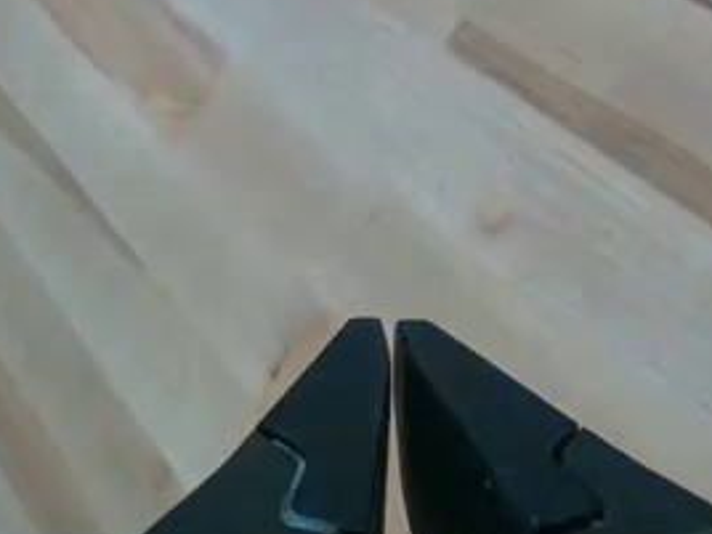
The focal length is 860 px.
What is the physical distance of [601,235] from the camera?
229mm

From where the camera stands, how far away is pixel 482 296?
0.815ft

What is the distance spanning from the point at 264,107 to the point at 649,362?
0.518 ft

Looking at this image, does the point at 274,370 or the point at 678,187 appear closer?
the point at 678,187

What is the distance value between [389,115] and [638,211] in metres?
0.086

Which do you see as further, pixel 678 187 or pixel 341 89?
pixel 341 89

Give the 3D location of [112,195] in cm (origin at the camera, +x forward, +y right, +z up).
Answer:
(35.1, -10.0, 3.0)

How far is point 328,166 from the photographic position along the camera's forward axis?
0.938 ft

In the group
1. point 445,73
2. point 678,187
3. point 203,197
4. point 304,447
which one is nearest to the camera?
point 304,447

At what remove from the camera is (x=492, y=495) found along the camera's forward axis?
7.0cm

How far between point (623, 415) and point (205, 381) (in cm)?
14.9

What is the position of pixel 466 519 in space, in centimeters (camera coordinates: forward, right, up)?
(7.9, 1.0, -2.2)

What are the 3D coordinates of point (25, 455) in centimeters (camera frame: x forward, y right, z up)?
(37.2, -14.3, -8.1)

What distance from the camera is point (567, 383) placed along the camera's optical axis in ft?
0.759

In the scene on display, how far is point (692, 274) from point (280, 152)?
0.470 ft

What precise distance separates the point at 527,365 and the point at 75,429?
0.200m

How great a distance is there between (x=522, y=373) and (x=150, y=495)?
157mm

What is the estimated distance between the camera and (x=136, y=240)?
1.114 feet

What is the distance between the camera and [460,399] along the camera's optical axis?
0.274ft

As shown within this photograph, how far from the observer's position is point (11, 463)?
37.7cm

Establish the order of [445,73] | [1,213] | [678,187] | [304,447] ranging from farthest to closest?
[1,213]
[445,73]
[678,187]
[304,447]

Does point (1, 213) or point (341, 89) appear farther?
point (1, 213)

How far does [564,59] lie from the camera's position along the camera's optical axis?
239mm
